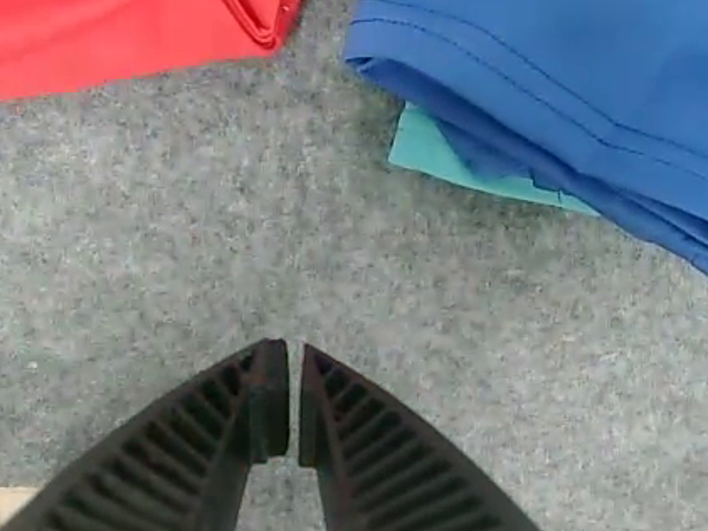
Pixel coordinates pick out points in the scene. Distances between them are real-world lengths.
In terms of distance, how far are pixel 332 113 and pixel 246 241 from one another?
0.169 feet

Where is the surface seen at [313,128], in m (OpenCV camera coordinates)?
(-0.013, -0.046, 0.250)

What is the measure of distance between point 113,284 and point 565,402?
169mm

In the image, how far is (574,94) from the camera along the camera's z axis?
21.1 centimetres

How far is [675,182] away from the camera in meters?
0.21

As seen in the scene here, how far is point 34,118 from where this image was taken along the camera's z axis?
0.763 ft

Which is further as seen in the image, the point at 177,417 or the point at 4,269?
the point at 4,269

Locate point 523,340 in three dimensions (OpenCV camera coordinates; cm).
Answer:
(6.2, 2.7, 27.9)

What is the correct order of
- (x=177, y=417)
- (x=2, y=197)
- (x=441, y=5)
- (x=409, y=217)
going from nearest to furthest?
(x=177, y=417) → (x=441, y=5) → (x=2, y=197) → (x=409, y=217)

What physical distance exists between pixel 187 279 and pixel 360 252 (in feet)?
0.19

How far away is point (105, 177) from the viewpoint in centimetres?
24.0

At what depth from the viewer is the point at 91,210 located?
241mm

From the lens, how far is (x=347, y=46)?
22.0 centimetres

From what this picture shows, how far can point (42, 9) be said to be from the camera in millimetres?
225

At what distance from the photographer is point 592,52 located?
21.1 cm

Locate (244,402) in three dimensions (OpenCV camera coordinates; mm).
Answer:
(-17, 21, 118)

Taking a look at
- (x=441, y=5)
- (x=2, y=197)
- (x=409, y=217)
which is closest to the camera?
(x=441, y=5)

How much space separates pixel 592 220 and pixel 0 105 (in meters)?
0.20

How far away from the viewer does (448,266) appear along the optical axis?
268mm

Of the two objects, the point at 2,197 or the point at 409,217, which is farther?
the point at 409,217

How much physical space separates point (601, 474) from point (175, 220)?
0.19 metres

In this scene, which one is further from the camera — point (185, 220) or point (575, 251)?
point (575, 251)

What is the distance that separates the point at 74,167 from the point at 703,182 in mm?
185
